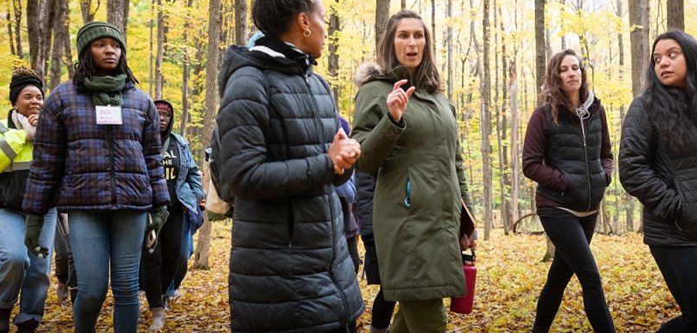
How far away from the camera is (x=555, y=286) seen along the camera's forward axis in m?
3.66

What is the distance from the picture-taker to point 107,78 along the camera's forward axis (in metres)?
3.49

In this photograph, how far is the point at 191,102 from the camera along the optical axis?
2439 cm

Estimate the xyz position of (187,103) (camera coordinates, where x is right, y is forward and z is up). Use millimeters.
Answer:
(-4919, 17932, 2000)

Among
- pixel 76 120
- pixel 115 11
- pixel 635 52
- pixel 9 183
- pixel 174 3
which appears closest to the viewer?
pixel 76 120

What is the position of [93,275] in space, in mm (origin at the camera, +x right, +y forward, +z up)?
(-1420, 3376, -615)

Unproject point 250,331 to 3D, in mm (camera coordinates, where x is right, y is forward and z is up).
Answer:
(-334, 2026, -585)

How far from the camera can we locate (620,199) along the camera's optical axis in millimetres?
28474

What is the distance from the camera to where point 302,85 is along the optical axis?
221cm

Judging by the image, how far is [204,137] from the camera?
352 inches

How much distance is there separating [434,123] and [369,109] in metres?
0.34

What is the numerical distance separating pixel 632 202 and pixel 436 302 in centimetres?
2504

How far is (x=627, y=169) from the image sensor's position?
2789 millimetres

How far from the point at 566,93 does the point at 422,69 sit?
4.87 feet

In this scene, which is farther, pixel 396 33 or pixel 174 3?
pixel 174 3

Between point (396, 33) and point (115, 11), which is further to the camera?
point (115, 11)

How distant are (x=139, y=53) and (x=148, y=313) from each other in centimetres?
1724

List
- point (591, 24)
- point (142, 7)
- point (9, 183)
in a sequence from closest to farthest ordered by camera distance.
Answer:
point (9, 183), point (591, 24), point (142, 7)

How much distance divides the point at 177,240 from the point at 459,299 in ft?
10.6

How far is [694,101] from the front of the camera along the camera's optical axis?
2790mm

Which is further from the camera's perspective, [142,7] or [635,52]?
[142,7]

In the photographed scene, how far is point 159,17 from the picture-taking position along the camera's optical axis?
52.2 ft

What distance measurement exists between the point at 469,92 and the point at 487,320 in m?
22.1
